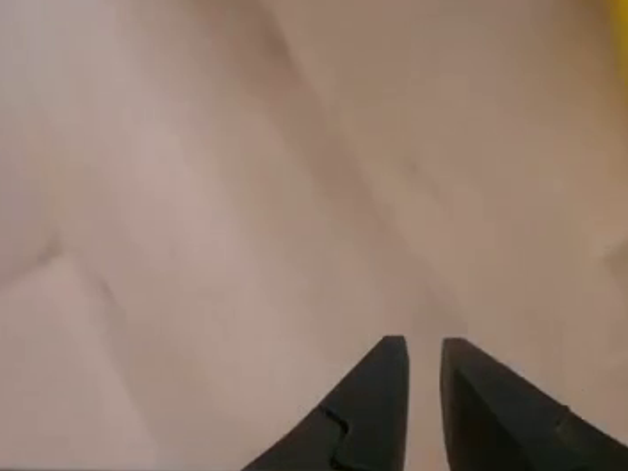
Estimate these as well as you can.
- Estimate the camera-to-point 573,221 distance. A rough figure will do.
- Roughly 17 centimeters.
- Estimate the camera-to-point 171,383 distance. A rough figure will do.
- Roughly 17 centimeters.
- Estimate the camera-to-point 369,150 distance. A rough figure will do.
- Roughly 18 centimeters.
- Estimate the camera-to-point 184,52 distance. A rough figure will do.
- Roughly 20 centimeters.
